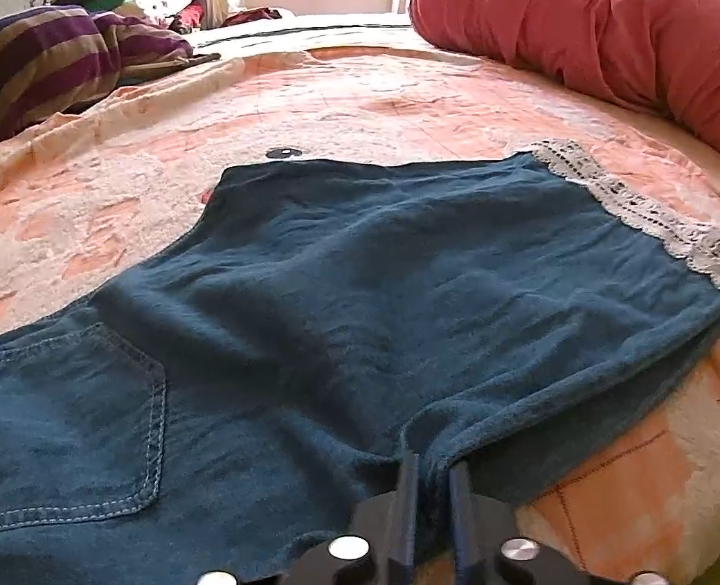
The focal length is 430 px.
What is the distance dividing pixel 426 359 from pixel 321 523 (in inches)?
2.82

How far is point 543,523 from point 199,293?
16.2 cm

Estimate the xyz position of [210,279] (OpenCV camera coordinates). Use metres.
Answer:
(-0.068, -0.008, 0.184)

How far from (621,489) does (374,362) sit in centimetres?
10.3

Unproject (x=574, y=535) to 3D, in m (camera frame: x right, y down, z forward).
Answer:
(0.069, 0.078, 0.109)

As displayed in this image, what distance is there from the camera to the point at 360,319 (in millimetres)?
166

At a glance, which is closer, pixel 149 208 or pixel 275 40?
pixel 149 208

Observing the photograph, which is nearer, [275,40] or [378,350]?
[378,350]

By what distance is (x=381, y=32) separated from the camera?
1.045 m

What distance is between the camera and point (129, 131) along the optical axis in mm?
462

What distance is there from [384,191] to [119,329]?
0.173 m

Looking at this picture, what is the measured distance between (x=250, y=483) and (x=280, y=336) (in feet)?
0.182

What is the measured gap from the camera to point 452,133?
40.9cm

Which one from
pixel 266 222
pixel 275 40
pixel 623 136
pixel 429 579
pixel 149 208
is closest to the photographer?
pixel 429 579

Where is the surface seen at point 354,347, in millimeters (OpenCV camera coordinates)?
(-2, 20, 153)

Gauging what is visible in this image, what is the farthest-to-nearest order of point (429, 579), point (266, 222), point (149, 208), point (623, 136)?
1. point (623, 136)
2. point (149, 208)
3. point (266, 222)
4. point (429, 579)

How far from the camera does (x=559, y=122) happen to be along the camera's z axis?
1.522 feet

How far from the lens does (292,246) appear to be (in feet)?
0.710

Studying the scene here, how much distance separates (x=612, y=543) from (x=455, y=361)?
8.9 centimetres

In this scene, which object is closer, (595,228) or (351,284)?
(351,284)

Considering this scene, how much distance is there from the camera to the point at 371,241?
198 mm

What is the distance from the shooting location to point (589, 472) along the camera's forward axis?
4.85 inches

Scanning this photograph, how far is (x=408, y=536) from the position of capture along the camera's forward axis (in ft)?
0.249
